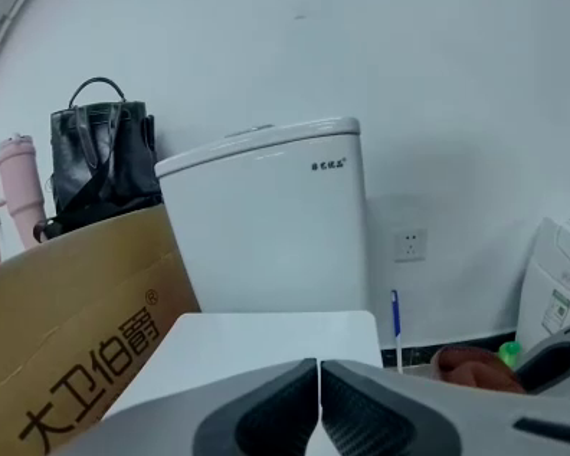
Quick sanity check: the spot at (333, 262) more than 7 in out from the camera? yes
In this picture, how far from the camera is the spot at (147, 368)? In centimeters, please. Somewhere near 27.7 cm.
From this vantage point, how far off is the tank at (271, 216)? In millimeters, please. I'd say 345 mm.
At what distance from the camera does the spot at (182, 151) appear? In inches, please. Looks like 23.3 in.
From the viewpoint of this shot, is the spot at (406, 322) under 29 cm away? no
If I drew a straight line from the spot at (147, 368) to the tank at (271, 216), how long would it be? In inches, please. Somewhere around 12.3 in.
